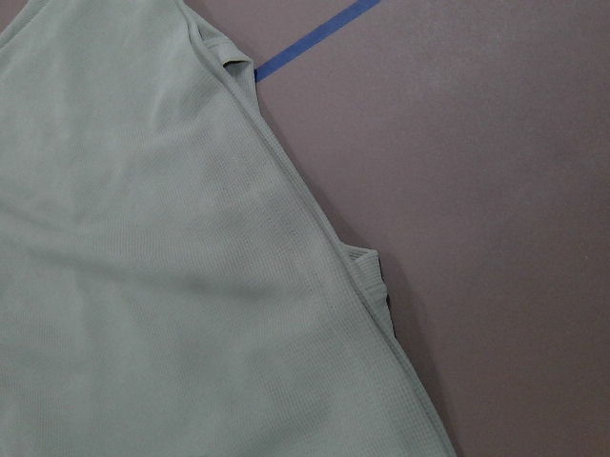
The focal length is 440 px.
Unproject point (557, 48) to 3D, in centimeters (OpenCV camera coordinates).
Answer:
(13.3, -9.5, 23.2)

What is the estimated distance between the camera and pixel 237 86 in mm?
297

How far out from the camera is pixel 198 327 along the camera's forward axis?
278 millimetres

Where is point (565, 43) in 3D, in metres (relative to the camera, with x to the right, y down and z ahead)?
(0.136, -0.097, 0.231)

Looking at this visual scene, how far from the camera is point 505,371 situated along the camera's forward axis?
0.215 metres

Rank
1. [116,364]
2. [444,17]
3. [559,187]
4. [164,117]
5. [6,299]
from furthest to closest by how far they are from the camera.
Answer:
[6,299]
[164,117]
[116,364]
[444,17]
[559,187]

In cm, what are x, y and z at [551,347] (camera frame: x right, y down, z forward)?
(11.7, 5.8, 21.0)

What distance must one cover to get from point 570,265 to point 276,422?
17.5cm

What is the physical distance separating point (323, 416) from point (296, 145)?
161 mm

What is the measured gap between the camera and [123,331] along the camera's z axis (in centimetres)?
29.8

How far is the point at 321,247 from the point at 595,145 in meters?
0.149

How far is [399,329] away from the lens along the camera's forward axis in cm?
23.7

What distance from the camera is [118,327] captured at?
0.984 ft

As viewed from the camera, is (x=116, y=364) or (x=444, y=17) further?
(x=116, y=364)

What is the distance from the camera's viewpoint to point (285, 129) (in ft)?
0.930

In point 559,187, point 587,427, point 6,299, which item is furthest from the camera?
point 6,299

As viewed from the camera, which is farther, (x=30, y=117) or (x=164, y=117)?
(x=30, y=117)

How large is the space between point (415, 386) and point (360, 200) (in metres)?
0.105

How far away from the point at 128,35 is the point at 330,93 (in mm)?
185

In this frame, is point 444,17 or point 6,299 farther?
point 6,299

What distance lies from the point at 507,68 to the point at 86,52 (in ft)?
1.056

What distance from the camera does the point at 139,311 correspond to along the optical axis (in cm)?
29.5

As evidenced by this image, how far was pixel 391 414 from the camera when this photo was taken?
9.01 inches
